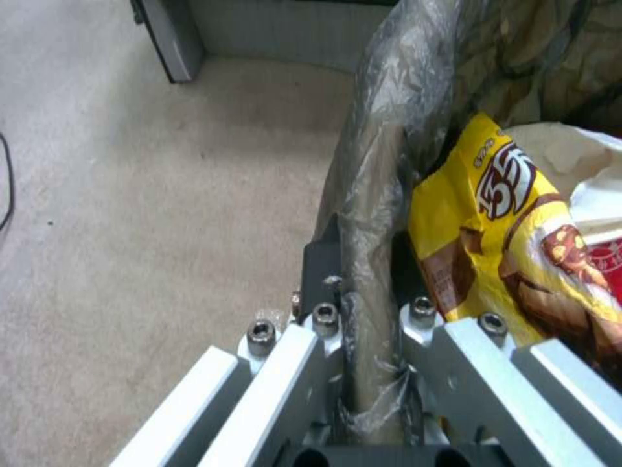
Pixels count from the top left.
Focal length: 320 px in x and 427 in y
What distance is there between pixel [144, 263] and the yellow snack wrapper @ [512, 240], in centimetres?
57.6 centimetres
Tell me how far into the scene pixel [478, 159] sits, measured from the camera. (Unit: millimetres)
168 millimetres
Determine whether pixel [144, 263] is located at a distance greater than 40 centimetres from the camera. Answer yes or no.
yes
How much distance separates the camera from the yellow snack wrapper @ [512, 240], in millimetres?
143 millimetres
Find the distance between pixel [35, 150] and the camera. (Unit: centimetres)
73.2 centimetres
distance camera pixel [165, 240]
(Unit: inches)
22.9 inches
